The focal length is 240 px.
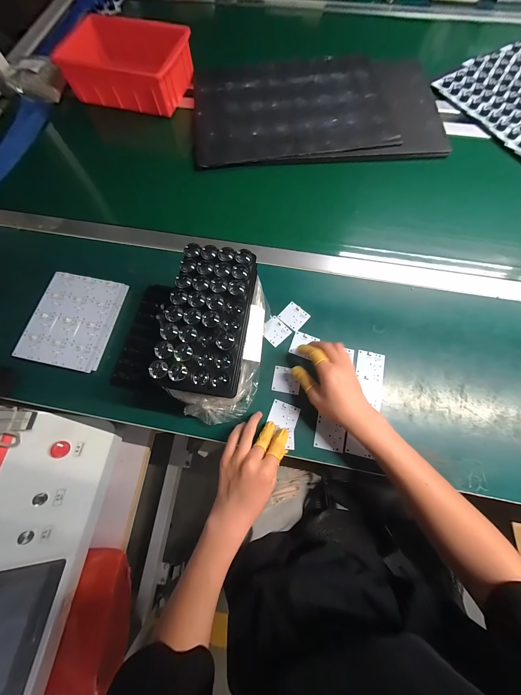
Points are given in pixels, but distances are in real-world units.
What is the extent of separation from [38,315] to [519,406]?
857 mm

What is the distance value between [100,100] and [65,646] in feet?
4.002

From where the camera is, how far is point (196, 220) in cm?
71.5

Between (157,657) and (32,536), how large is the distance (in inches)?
13.25

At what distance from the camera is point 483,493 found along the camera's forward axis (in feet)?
1.167

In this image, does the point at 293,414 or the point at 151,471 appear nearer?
the point at 293,414

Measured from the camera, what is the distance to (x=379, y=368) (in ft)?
1.373

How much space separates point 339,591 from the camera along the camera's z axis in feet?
1.022

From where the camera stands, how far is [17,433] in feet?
1.360

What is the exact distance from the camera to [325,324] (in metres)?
0.452

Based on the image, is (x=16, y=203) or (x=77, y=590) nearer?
(x=77, y=590)

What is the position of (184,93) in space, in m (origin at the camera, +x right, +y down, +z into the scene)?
(-0.201, -0.674, 0.634)

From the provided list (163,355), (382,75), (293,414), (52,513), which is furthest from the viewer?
(382,75)

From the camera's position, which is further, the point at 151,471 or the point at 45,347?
the point at 151,471

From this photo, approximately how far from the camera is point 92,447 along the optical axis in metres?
0.500

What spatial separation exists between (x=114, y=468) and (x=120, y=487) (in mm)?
48

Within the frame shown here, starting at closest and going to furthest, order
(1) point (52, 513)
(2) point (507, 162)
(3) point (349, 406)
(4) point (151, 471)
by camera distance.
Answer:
1. (3) point (349, 406)
2. (1) point (52, 513)
3. (2) point (507, 162)
4. (4) point (151, 471)

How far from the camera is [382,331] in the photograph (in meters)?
0.436

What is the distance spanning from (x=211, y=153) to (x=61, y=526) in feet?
2.782

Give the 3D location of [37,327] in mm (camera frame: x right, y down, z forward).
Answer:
(-411, -37, 440)

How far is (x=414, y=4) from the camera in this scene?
2.455 feet

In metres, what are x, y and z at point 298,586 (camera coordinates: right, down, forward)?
(0.050, 0.318, 0.318)

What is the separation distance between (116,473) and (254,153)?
80.9cm
